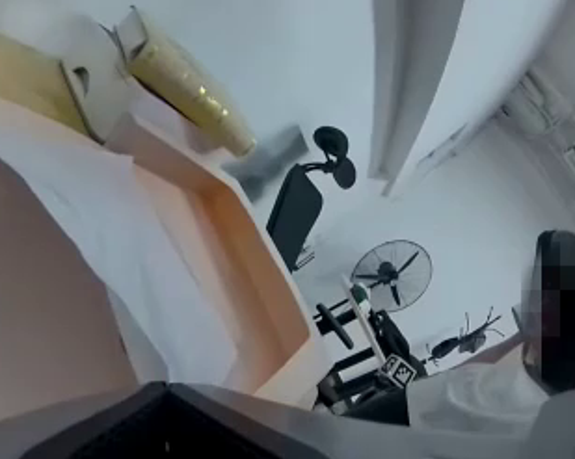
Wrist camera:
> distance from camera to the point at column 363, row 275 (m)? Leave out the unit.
2.8
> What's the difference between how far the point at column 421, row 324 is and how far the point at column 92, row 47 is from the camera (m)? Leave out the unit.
2.6
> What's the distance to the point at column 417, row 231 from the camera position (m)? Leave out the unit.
3.1
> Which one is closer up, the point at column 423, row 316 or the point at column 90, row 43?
point at column 90, row 43
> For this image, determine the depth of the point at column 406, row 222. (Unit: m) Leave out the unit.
3.1
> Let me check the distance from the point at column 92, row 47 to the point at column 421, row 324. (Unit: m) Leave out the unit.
3.3
